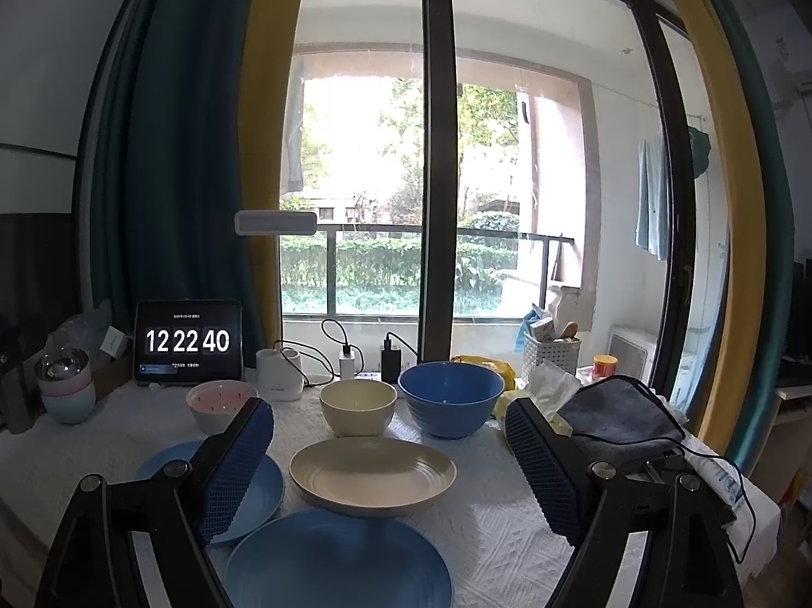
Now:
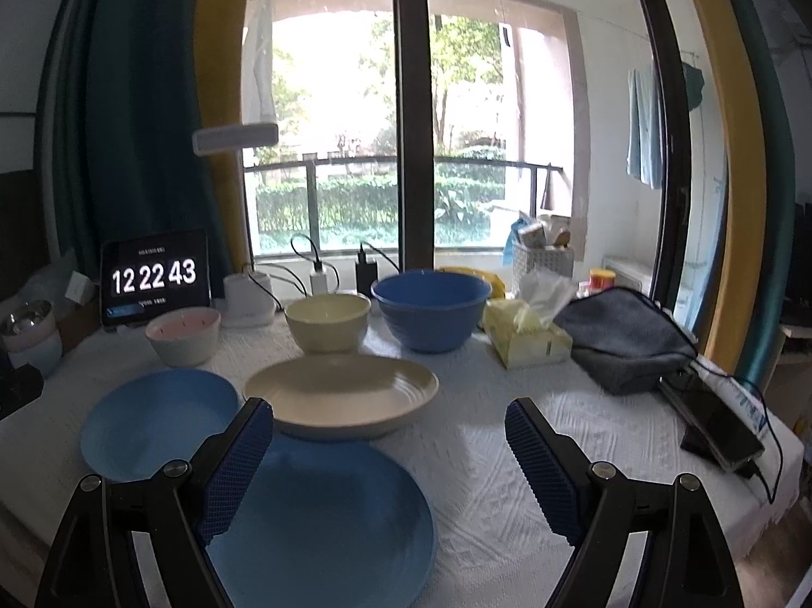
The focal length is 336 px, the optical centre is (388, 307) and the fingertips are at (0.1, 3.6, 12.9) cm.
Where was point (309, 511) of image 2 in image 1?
[346, 573]
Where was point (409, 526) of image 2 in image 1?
[431, 585]
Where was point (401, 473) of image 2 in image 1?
[424, 542]
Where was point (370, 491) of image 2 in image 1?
[398, 558]
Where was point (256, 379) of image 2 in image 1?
[296, 459]
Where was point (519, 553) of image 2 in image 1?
[515, 605]
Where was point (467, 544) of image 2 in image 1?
[476, 598]
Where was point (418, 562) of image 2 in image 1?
out of view
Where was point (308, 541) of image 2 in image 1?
[345, 596]
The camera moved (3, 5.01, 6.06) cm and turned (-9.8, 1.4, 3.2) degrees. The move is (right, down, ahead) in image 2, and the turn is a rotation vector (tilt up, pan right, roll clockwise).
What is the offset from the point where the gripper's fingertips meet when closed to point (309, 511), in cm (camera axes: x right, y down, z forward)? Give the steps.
Match in image 1: (346, 573)
Lens distortion: too large to triangulate
Depth by eye ≈ 21.4 cm
Right of the camera ≈ -5.9 cm
Down from the camera ≈ 15.4 cm
Offset = (right, down, depth) − fingertips = (-5.9, 15.4, 21.4) − (0.1, 3.6, 12.9) = (-6.0, 11.8, 8.5) cm
If I closed now, would that point be between the fingertips? no
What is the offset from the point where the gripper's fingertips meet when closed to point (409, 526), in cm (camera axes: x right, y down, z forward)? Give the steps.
Match in image 1: (431, 585)
Lens distortion: too large to triangulate
Depth by eye ≈ 19.6 cm
Right of the camera ≈ 1.5 cm
Down from the camera ≈ 15.2 cm
Offset = (right, down, depth) − fingertips = (1.5, 15.2, 19.6) − (0.1, 3.6, 12.9) = (1.4, 11.6, 6.7) cm
If I closed now, would that point be between the fingertips? no
